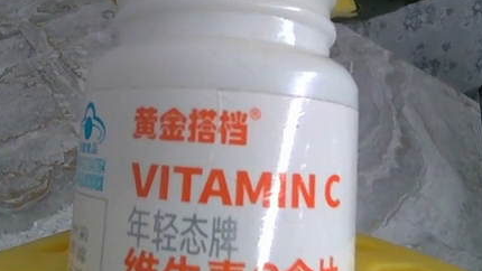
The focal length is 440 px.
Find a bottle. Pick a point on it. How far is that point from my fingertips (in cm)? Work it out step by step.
Where the fingertips would meet: at (201, 251), depth ≈ 9.3 cm
Bottle: at (215, 202), depth ≈ 5.3 cm
Ahead = object depth - fingertip depth = 5.3 - 9.3 = -4.0 cm
Right of the fingertips ≈ 0.1 cm
Down from the fingertips ≈ -2.1 cm
Distance = √(ahead² + right² + down²) = √((-4.0)² + 0.1² + (-2.1)²) = 4.5 cm
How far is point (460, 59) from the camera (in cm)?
63.1
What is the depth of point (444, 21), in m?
0.61
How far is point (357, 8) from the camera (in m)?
0.12
